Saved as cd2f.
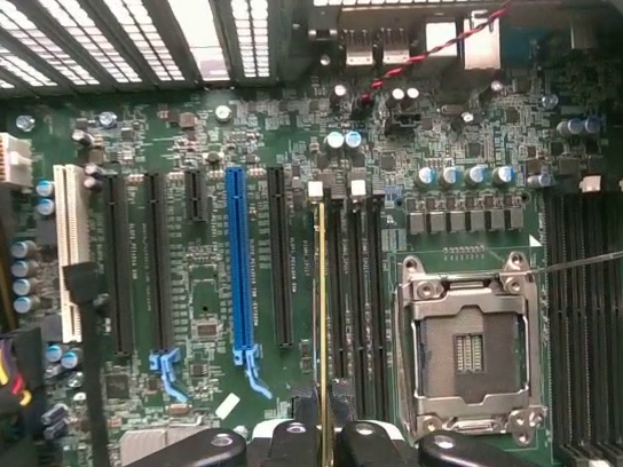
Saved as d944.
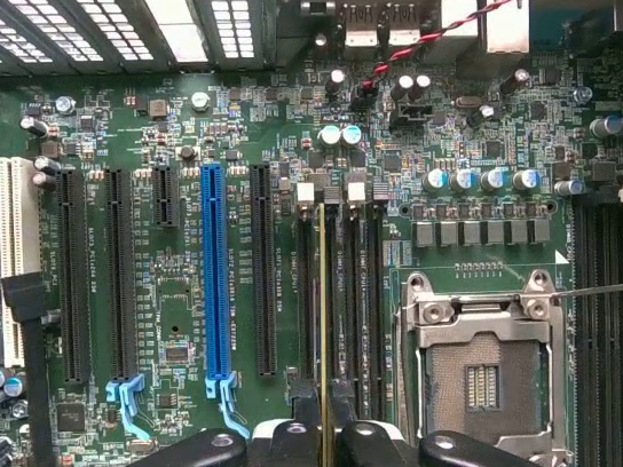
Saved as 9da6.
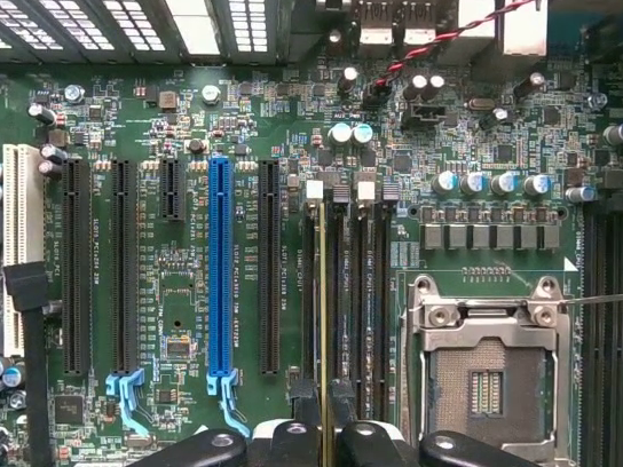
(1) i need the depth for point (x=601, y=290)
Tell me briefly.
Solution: Estimated at 0.203 m.
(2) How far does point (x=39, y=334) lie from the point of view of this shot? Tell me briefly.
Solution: Estimated at 0.174 m.
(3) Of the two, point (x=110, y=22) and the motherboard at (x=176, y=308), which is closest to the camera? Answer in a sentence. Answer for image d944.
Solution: I'd say point (x=110, y=22).
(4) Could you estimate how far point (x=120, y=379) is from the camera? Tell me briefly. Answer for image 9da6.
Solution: Roughly 0.176 m.
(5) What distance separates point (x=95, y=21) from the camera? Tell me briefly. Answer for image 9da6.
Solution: 0.156 m or so.
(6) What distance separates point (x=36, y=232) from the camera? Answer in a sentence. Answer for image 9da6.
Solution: Its depth is about 0.181 m.
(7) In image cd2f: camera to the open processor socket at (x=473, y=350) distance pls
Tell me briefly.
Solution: Roughly 0.237 m from the viewpoint.
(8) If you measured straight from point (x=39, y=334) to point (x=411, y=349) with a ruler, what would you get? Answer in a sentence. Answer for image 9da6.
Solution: They're about 0.154 m apart.
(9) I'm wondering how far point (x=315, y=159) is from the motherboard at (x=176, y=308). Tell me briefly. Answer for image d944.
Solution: Close to 0.089 m.
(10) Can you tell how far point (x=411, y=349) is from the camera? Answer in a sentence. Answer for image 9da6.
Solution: I'd estimate 0.196 m.
